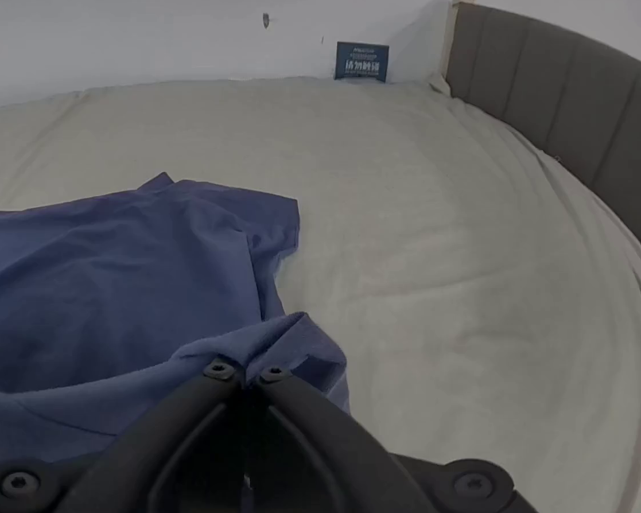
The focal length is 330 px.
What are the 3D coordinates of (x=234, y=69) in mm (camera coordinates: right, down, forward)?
(-244, -569, 857)

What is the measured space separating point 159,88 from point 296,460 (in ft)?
3.043

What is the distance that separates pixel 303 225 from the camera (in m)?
0.387

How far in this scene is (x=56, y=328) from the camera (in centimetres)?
23.6

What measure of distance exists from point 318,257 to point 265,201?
95 mm

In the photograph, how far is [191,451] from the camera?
6.4 cm

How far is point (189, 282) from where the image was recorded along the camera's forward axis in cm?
29.0

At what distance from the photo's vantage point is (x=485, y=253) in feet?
1.267

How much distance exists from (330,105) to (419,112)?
0.213 meters

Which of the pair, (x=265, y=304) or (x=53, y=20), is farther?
(x=53, y=20)

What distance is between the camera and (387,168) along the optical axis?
0.498 meters

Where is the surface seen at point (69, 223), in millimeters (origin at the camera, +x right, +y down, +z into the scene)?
(-313, -34, 324)

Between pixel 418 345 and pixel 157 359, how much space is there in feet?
0.751

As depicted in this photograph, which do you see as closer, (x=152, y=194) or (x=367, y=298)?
(x=367, y=298)

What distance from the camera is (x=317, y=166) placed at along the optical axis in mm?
486

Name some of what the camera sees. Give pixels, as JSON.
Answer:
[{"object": "padded headboard", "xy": [589, 109]}]

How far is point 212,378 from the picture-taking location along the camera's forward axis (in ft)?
0.297
